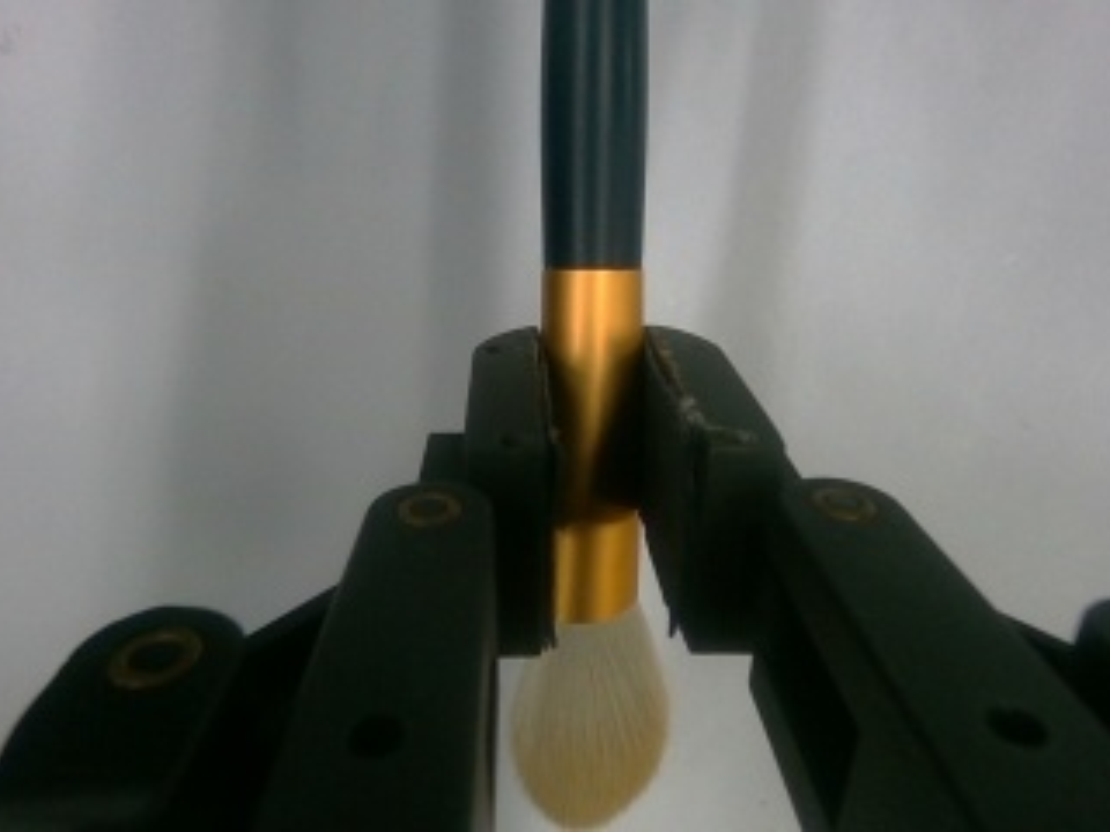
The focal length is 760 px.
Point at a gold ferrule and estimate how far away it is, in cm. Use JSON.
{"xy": [591, 296], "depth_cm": 8.5}
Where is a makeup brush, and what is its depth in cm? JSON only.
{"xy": [591, 705], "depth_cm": 9.6}
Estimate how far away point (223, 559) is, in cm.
16.6
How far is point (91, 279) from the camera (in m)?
0.160
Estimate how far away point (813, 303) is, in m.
0.159
